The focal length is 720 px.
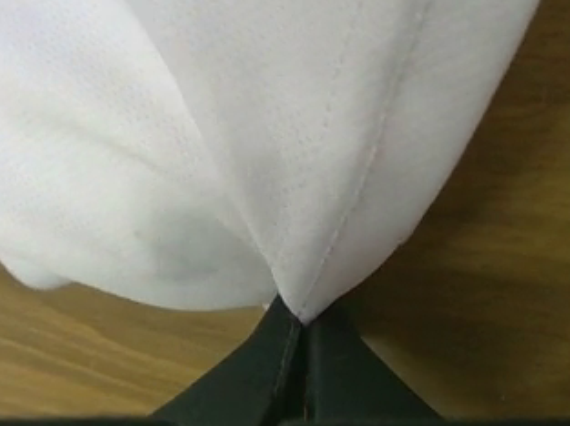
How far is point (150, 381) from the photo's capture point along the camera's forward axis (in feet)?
0.62

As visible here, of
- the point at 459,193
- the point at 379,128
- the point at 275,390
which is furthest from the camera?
the point at 459,193

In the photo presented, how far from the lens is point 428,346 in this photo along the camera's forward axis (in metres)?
0.15

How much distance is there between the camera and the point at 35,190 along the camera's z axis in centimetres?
14.6

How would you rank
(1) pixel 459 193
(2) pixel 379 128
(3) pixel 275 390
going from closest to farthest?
(3) pixel 275 390, (2) pixel 379 128, (1) pixel 459 193

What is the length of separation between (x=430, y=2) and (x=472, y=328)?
6.7 cm

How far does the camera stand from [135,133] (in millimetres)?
134

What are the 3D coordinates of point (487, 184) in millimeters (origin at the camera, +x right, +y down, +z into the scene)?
(37, -5, 129)

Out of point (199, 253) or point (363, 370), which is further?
point (199, 253)

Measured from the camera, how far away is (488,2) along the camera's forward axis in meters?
0.10

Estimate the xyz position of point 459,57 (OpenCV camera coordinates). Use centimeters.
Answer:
(2.6, -2.3, 10.5)

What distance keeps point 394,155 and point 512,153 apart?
0.03 m

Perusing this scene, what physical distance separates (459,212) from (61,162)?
0.08m

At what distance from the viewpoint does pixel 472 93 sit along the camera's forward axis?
0.11m

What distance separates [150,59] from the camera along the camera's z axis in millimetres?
128

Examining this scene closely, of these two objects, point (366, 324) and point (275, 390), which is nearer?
point (275, 390)

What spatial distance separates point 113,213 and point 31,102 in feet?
0.09

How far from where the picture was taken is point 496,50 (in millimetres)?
103

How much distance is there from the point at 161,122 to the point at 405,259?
0.05 metres

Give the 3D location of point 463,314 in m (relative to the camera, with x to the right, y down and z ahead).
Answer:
(0.035, 0.020, 0.140)

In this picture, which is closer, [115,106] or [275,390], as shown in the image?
[275,390]

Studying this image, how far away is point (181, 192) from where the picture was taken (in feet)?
0.45
